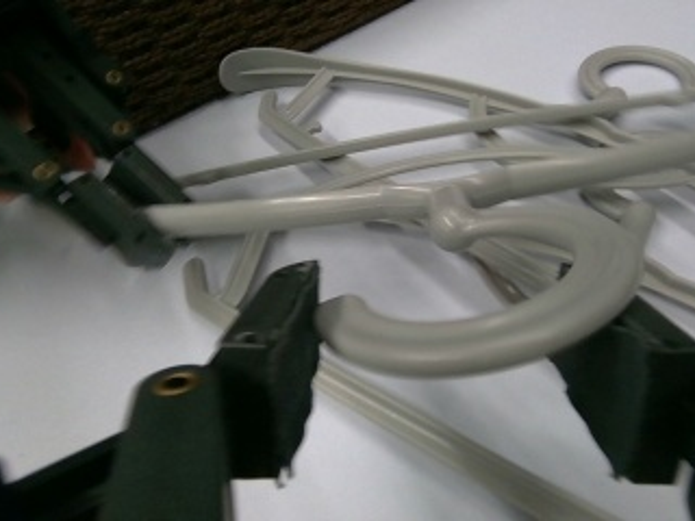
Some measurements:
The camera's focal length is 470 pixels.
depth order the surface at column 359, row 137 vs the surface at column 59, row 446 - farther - The surface at column 359, row 137.
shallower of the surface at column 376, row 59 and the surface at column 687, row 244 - The surface at column 687, row 244.
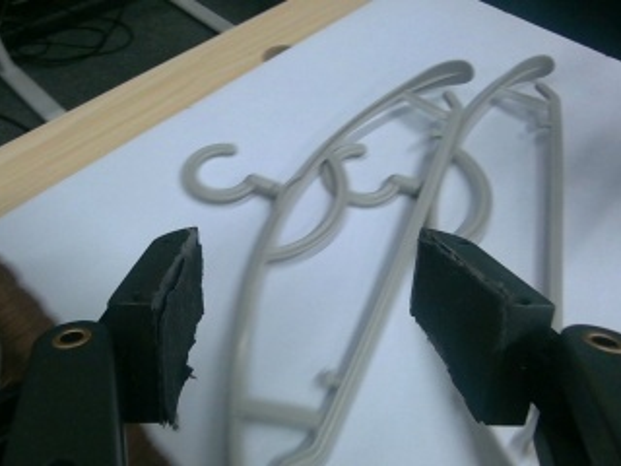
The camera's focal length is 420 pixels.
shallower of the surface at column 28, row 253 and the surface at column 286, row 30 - The surface at column 28, row 253.
